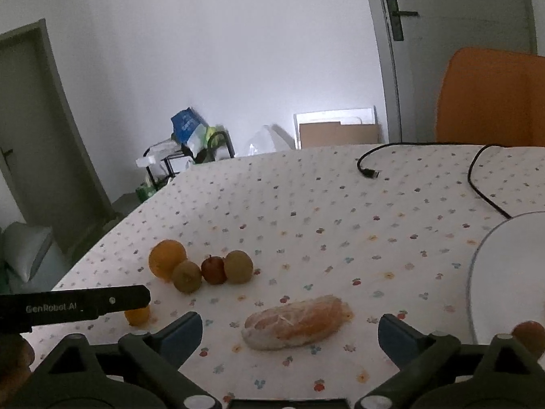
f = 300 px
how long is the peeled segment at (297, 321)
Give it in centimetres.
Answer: 7.7
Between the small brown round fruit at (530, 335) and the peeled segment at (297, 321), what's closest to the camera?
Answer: small brown round fruit
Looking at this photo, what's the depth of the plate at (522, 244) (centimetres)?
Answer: 17.3
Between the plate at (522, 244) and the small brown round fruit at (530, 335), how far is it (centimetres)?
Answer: 8.1
